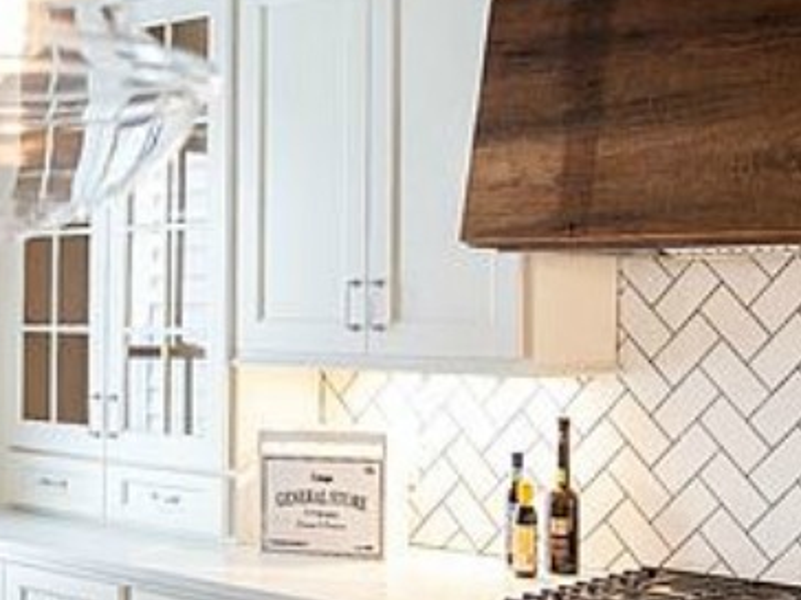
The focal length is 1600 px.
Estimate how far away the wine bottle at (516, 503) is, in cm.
361.7
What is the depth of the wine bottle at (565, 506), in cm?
352.1
